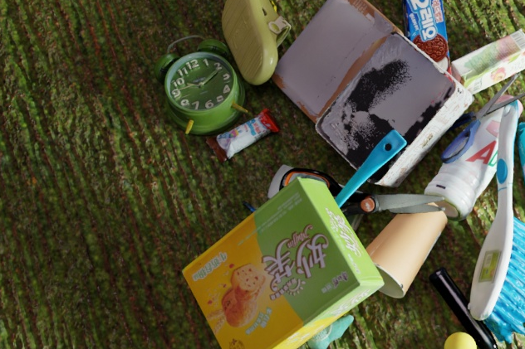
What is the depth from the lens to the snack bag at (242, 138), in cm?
108.7
